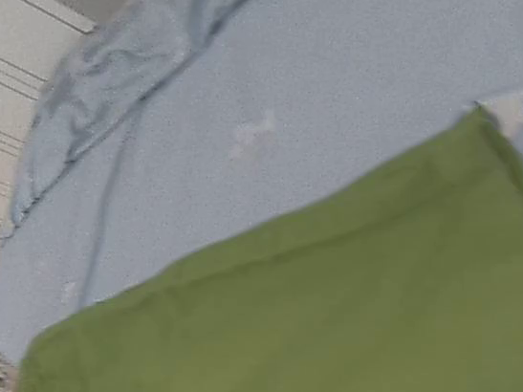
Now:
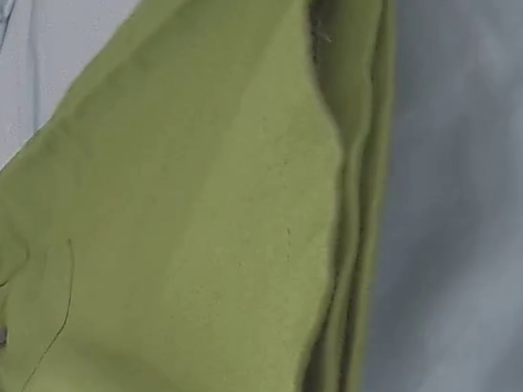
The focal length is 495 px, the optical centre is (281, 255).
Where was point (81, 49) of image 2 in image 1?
[170, 240]
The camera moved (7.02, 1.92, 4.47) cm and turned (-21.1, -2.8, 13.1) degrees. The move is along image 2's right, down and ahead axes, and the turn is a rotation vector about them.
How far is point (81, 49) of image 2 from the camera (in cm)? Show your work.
Match in image 1: (170, 240)
Lens distortion: too large to triangulate
Estimated depth ≈ 39.6 cm
